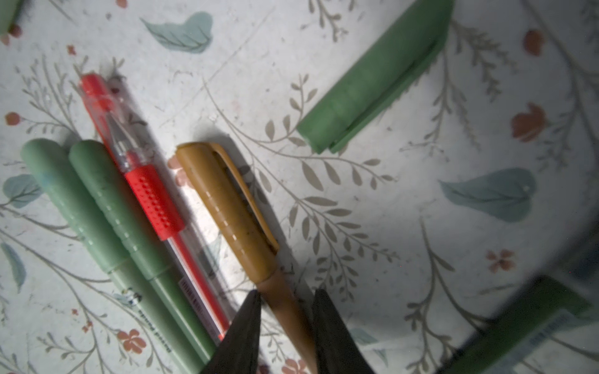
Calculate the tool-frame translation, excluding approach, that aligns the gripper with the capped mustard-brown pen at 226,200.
25 mm left, 46 mm up
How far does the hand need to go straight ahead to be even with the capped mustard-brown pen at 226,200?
8 mm
